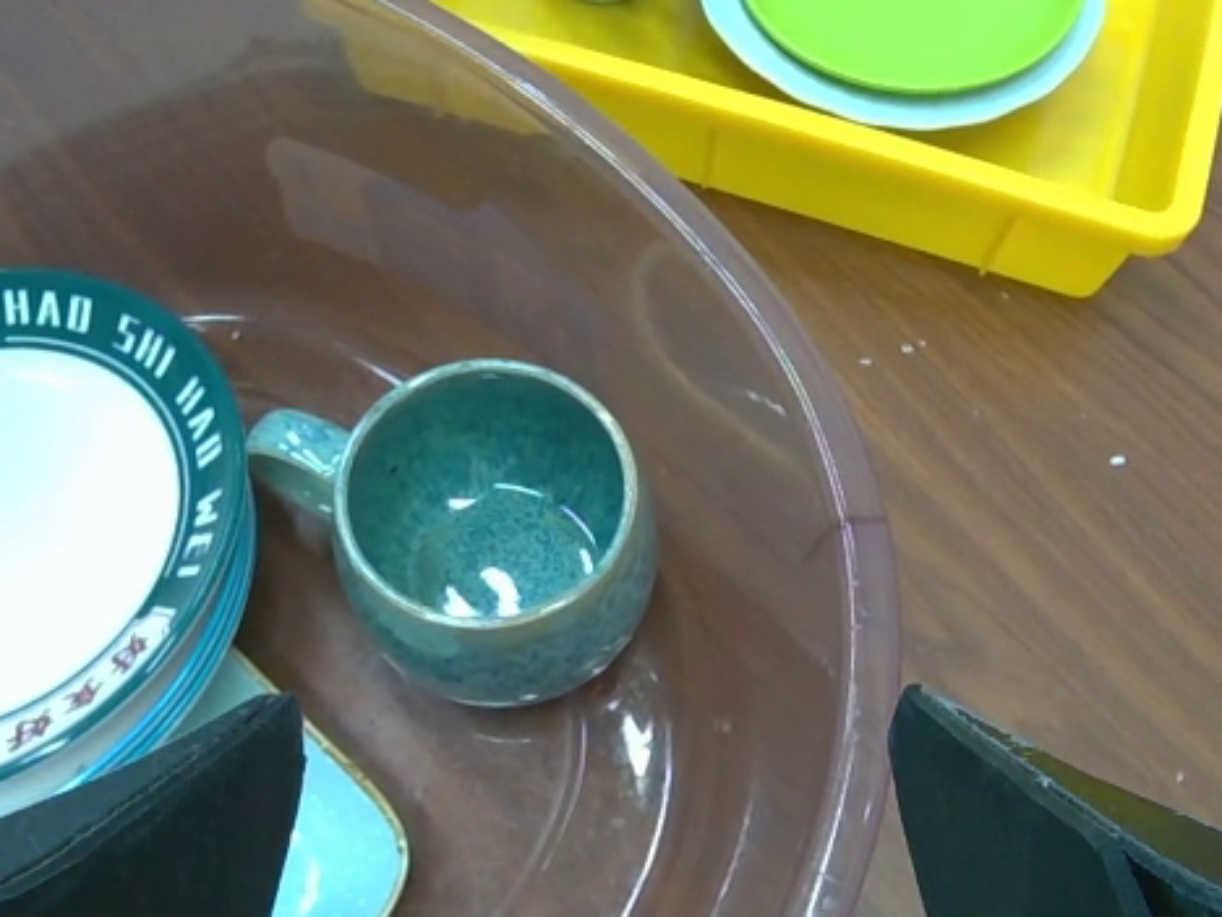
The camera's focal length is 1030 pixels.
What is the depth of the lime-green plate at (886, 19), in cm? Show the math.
Real span ≈ 13.3 cm
Edges: (758, 20), (1074, 20)
Span in the image = 1074 − 758 = 316 px
Depth = focal length × real span / span in the image = 1030 × 13.3 / 316 = 43.4 cm
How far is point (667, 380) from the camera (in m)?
0.298
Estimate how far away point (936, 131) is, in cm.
45.7
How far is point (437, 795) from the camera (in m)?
0.367
